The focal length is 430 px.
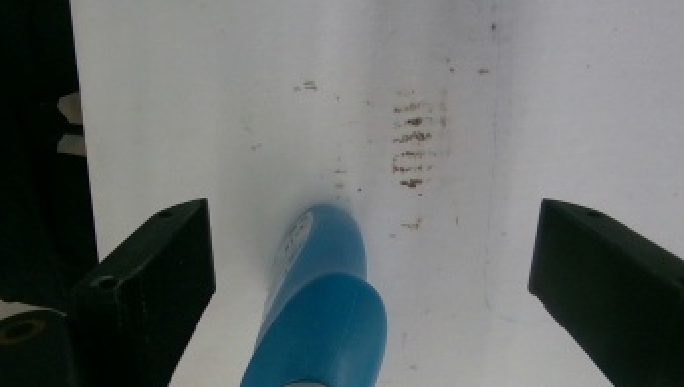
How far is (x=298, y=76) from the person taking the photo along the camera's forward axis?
0.307m

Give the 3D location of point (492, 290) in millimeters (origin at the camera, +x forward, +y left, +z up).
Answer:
(348, -121, -78)

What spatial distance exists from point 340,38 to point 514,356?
291mm

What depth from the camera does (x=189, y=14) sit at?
0.295 meters

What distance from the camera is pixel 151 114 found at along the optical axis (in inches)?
12.03

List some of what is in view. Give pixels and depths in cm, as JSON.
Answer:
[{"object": "bottle", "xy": [320, 330], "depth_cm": 16.9}]

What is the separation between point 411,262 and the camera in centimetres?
33.9

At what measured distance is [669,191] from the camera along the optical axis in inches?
13.49

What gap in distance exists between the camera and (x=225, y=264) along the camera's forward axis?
330mm

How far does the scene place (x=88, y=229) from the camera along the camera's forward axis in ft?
1.454

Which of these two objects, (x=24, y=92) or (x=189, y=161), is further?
(x=24, y=92)

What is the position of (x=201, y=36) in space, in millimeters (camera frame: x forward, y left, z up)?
(298, 98, 109)

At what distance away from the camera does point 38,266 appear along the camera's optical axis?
41.9 centimetres

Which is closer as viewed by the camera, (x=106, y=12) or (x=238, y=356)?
(x=106, y=12)

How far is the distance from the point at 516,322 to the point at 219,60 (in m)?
0.309

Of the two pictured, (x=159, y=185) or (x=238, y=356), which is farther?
(x=238, y=356)

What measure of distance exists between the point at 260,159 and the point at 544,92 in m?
0.215

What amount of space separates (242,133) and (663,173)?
325mm
